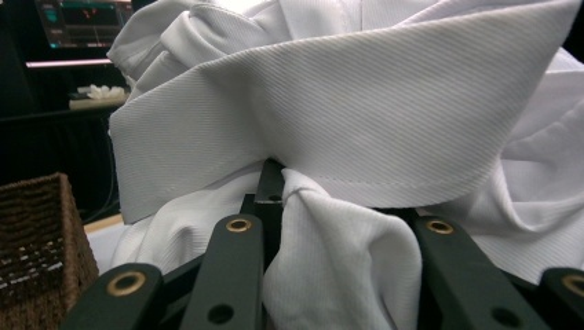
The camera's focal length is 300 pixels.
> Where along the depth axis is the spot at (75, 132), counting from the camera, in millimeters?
1427 mm
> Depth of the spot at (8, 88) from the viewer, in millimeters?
1158 mm
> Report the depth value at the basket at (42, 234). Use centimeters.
33.8 cm
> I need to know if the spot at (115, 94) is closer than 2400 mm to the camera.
yes
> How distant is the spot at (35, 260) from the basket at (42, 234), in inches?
1.3 in
